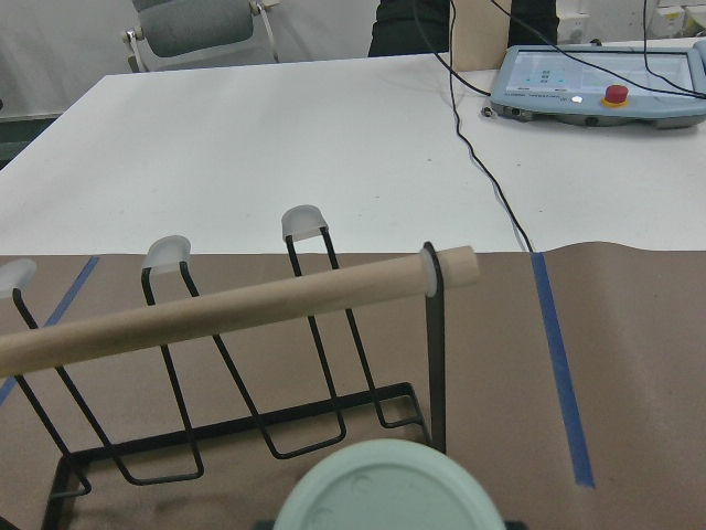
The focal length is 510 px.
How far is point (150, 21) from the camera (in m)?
1.905
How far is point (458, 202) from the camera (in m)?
0.660
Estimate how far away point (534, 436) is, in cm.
31.2
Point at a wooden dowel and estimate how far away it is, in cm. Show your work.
Position in the image: (320, 293)
Endpoints: (209, 295), (216, 332)
Apparent size = sqrt((216 - 209)^2 + (332 - 295)^2) = 38 px
Actual size ≈ 1.3 cm
Distance = focal length * actual size / apparent size = 510 * 1.3 / 38 = 17.4 cm
